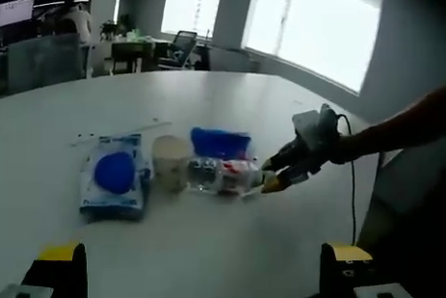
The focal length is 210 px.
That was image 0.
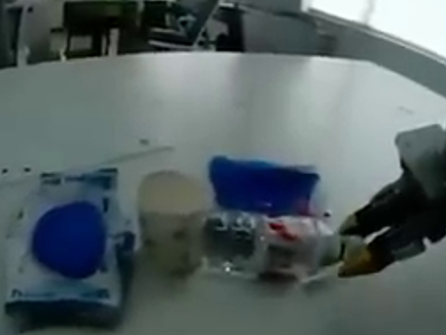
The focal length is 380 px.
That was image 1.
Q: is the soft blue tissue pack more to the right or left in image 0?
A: Left.
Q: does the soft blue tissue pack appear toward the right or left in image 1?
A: Left.
